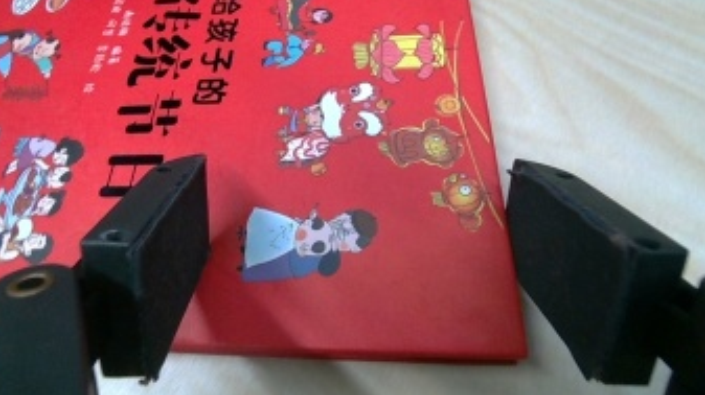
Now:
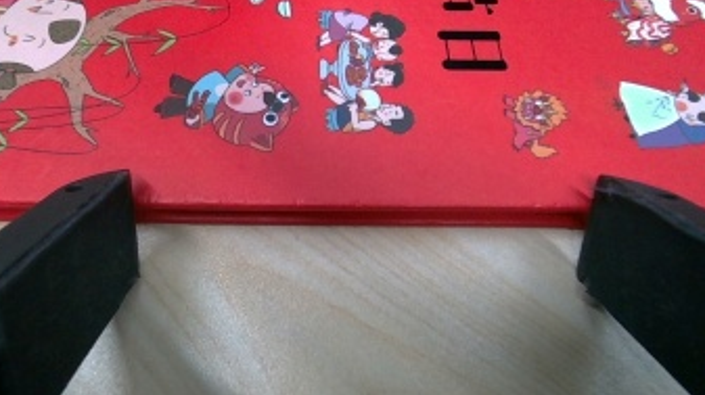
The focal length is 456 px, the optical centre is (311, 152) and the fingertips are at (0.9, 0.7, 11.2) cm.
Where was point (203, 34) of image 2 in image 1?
out of view
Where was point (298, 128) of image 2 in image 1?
out of view
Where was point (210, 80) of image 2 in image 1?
out of view
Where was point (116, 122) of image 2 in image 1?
out of view
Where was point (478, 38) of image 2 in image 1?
[142, 163]
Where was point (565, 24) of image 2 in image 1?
[229, 144]
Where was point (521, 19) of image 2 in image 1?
[191, 141]
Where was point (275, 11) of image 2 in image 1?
out of view
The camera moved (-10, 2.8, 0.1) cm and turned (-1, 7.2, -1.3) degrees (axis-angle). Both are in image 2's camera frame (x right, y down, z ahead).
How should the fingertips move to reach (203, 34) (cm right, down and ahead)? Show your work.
Same point in image 1: out of view, so can't triangulate
Estimated depth ≈ 11.1 cm
Right of the camera = (x - centre x) · depth / focal length = (203 - 311) · 11.1 / 456 = -2.6 cm
Down from the camera = (y - centre y) · depth / focal length = (34 - 152) · 11.1 / 456 = -2.9 cm
Offset = (right, down, depth) - fingertips = (-2.6, -2.9, 11.1) - (0.9, 0.7, 11.2) = (-3.5, -3.6, -0.1) cm
Between the fingers? no
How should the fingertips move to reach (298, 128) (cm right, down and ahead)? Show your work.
Same point in image 1: out of view, so can't triangulate
Estimated depth ≈ 9.9 cm
Right of the camera = (x - centre x) · depth / focal length = (298 - 311) · 9.9 / 456 = -0.3 cm
Down from the camera = (y - centre y) · depth / focal length = (128 - 152) · 9.9 / 456 = -0.5 cm
Offset = (right, down, depth) - fingertips = (-0.3, -0.5, 9.9) - (0.9, 0.7, 11.2) = (-1.2, -1.2, -1.3) cm
Between the fingers? maybe
